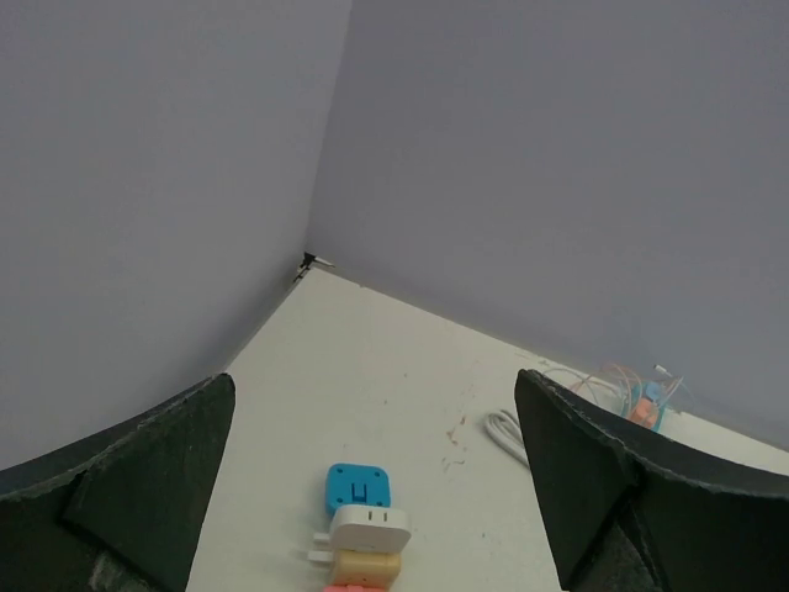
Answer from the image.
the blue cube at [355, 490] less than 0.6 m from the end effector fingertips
Yes.

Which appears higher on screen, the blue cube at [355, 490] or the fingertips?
The fingertips.

